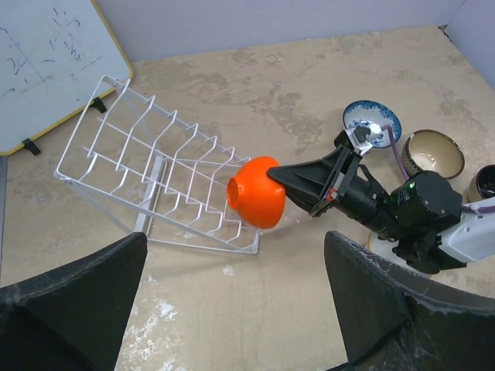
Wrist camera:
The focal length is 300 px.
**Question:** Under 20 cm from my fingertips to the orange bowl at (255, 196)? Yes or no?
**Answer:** No

